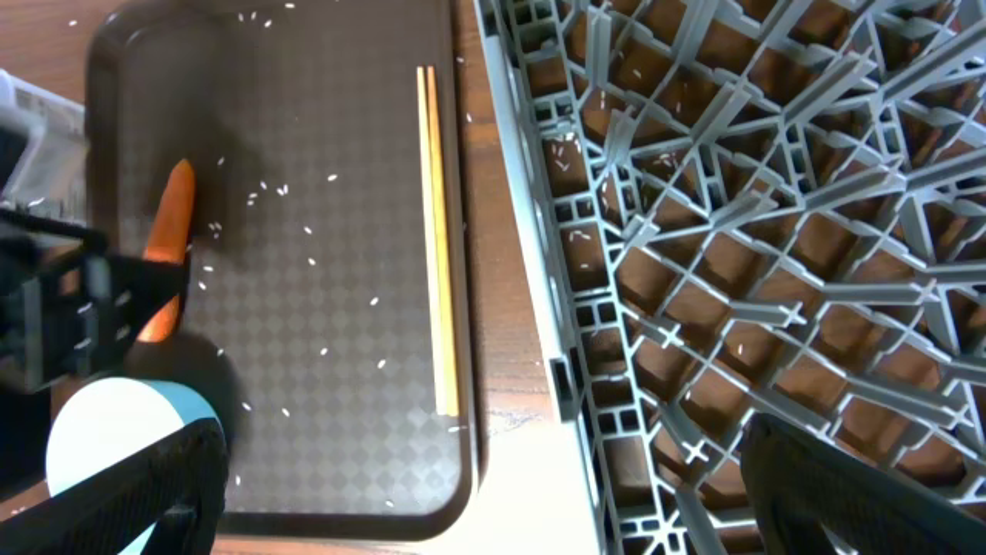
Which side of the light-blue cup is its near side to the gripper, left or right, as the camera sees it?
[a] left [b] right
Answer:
[b]
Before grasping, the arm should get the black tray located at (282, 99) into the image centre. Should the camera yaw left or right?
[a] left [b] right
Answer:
[a]
